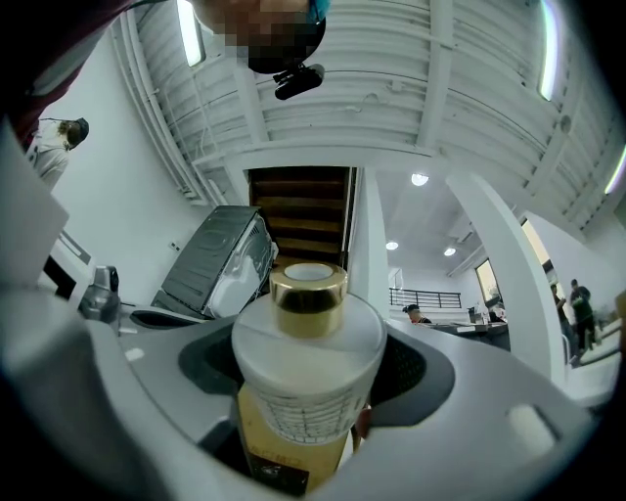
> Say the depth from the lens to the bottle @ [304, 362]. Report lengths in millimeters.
About 58 mm
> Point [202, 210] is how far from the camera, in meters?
About 2.325 m
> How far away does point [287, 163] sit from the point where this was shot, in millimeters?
About 1395 mm
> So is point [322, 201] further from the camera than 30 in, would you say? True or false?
True
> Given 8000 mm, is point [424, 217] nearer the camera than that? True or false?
True
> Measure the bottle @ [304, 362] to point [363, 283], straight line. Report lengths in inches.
About 29.6 in
